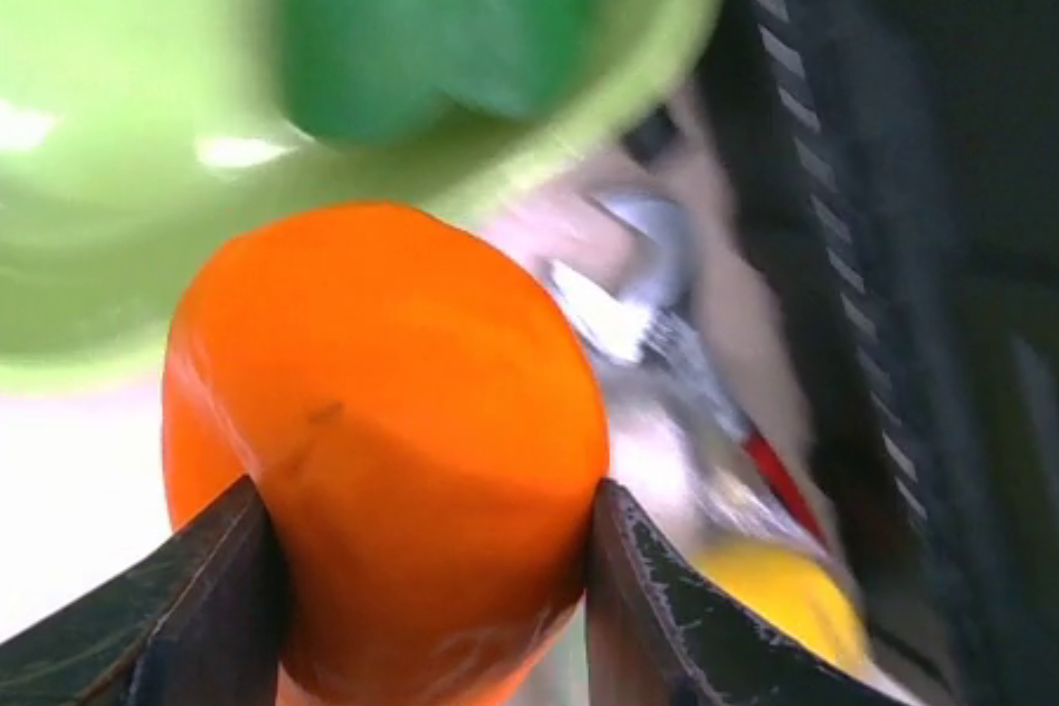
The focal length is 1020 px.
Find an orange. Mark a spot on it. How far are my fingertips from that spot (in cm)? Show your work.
Where the fingertips would meet: pixel (440, 497), depth ≈ 14.8 cm
Orange: pixel (377, 365), depth ≈ 12.1 cm
Forward = object depth - fingertip depth = 12.1 - 14.8 = -2.7 cm
Right of the fingertips ≈ -0.6 cm
Down from the fingertips ≈ -2.0 cm
Distance = √(forward² + right² + down²) = √((-2.7)² + (-0.6)² + (-2.0)²) = 3.4 cm
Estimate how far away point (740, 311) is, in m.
0.442
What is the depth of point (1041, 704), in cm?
37.7
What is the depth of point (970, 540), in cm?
35.9
